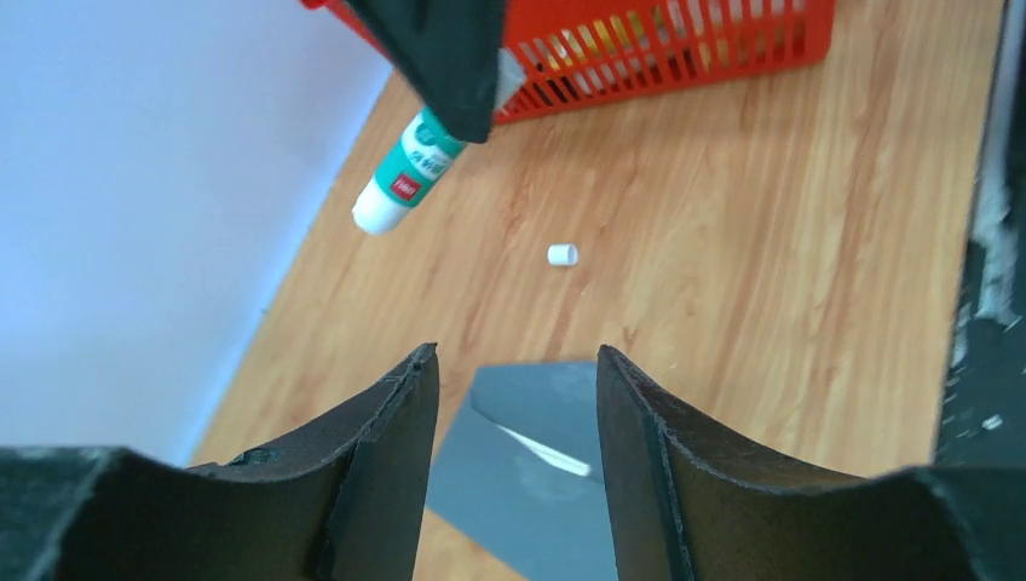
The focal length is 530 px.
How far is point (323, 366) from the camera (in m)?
0.595
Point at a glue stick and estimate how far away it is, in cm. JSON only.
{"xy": [418, 160], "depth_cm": 17.3}
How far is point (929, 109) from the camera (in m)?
0.383
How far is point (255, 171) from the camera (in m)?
0.687
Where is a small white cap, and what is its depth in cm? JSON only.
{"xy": [379, 212], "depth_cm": 18.5}
